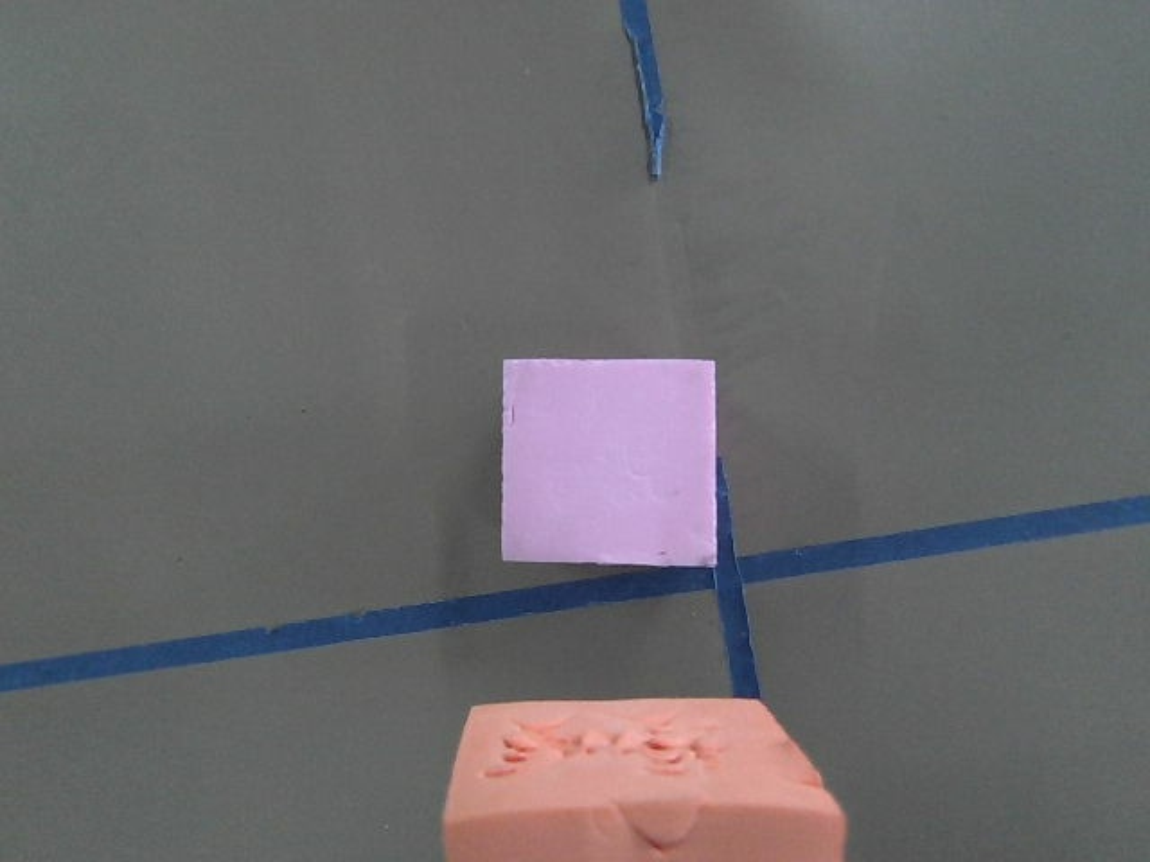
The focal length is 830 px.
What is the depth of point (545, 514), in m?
0.239
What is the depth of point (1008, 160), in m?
0.298
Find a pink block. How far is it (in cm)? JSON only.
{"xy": [608, 439], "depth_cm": 24.0}
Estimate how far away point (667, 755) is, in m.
0.140
